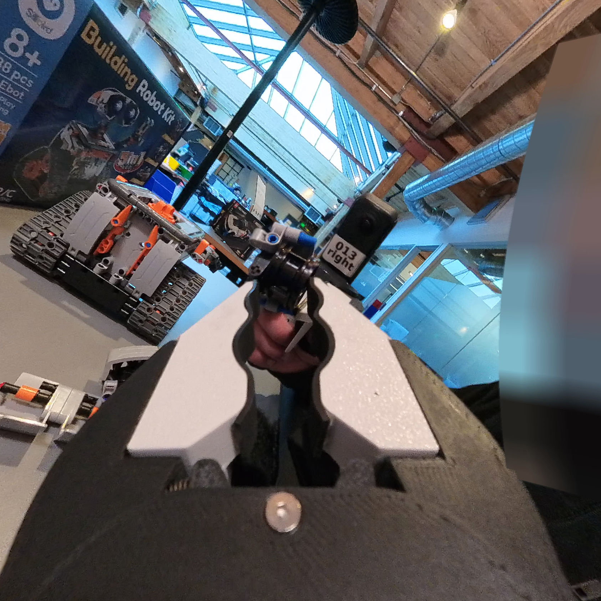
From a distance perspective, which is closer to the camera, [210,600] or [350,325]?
[210,600]

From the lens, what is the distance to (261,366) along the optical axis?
0.280 m

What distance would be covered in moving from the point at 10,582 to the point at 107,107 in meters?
0.441

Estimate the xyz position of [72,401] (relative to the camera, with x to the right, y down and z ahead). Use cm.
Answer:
(-14.2, 6.4, 16.9)

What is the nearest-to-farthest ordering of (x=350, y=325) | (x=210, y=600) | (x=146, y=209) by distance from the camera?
(x=210, y=600) < (x=350, y=325) < (x=146, y=209)

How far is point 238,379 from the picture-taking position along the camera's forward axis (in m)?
0.078

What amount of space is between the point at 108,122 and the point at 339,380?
0.443 m

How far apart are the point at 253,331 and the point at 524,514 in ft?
0.271

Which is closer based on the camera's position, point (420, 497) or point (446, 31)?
point (420, 497)

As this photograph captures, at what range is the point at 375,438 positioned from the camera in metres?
0.064

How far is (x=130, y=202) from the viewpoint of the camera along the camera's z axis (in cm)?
25.8

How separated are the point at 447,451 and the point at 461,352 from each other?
14.392 ft

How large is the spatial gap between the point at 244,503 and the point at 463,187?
4.940 metres

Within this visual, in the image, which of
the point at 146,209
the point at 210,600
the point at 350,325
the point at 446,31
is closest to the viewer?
the point at 210,600

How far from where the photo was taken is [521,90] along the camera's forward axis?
9.766 feet

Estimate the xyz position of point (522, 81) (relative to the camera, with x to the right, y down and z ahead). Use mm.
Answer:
(2056, -2036, 2916)

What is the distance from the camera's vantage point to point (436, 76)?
3512mm

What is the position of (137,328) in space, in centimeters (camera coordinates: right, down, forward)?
(-16.7, 3.0, 28.4)

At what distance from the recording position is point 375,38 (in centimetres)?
316.8

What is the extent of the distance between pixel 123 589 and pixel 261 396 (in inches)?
13.73

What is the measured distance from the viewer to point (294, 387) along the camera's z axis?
13.49 inches

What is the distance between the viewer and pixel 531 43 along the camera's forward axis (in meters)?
2.369

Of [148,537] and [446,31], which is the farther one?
[446,31]
